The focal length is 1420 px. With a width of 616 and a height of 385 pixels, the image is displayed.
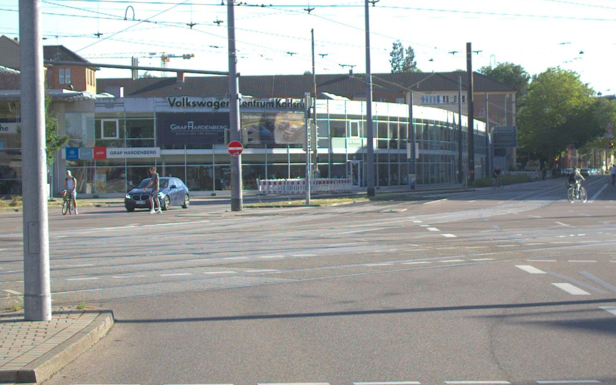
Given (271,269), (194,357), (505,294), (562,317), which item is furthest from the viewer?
(271,269)

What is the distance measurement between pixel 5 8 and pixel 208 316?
60.0 ft

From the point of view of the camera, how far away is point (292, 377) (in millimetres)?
11077

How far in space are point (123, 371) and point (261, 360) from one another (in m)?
1.32

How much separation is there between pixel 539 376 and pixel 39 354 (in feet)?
13.0

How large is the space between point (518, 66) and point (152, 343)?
146 feet

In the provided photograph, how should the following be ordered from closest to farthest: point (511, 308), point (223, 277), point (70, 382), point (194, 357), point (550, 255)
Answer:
1. point (70, 382)
2. point (194, 357)
3. point (511, 308)
4. point (223, 277)
5. point (550, 255)

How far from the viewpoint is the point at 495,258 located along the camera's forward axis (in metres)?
23.9

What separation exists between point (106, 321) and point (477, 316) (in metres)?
4.31

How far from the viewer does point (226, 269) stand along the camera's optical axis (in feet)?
73.9

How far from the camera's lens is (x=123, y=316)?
47.7 ft

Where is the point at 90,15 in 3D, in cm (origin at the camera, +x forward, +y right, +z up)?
(3371, -518, 417)

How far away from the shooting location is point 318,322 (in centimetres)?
1504

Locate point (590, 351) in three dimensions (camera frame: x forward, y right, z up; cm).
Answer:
(1286, 256, -143)

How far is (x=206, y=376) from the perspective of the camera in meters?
11.1

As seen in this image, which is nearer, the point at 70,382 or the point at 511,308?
the point at 70,382

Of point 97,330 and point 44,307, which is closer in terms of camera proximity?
point 97,330

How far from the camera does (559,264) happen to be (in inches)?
905

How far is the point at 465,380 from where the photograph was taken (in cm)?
1100

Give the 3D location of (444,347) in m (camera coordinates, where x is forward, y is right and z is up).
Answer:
(12.93, 1.25, -1.40)

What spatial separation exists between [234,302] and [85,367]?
5645mm

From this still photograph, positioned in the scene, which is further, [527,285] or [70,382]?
[527,285]

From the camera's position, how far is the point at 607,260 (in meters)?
23.8
